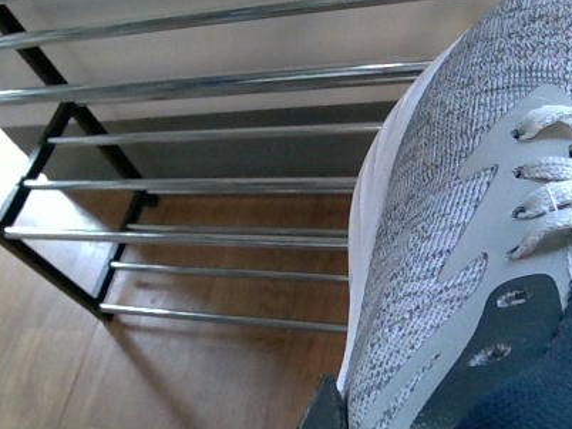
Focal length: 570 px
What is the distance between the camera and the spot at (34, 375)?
29 in
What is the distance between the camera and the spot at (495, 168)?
4 in
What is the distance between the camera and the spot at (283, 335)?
26 in
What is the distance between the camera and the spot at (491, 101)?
5 in
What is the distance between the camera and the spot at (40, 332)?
31 in
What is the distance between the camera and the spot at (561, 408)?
2 in
